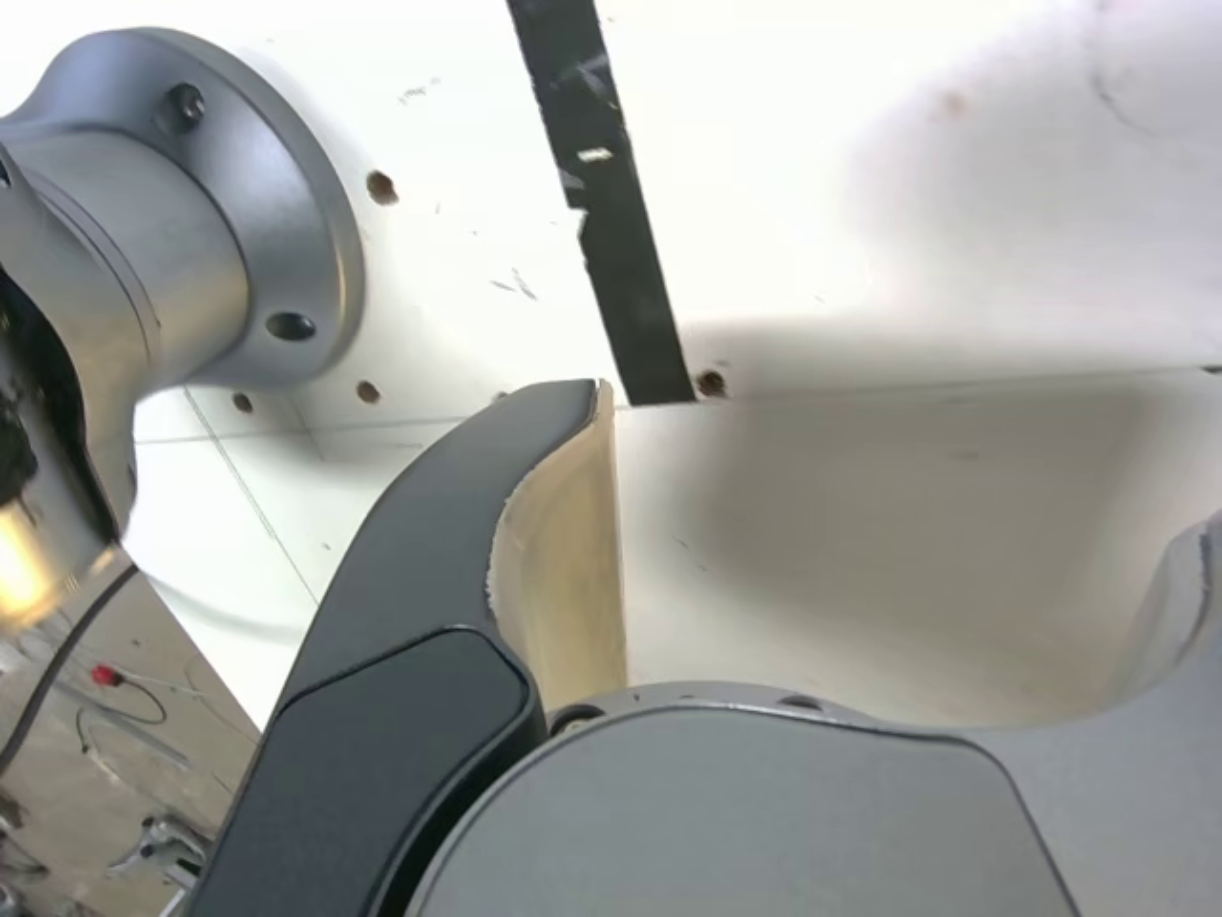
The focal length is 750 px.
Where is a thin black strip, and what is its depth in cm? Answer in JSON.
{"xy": [608, 209], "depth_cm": 18.5}
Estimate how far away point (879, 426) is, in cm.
19.4
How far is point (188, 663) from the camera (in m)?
2.12
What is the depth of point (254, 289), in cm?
21.0
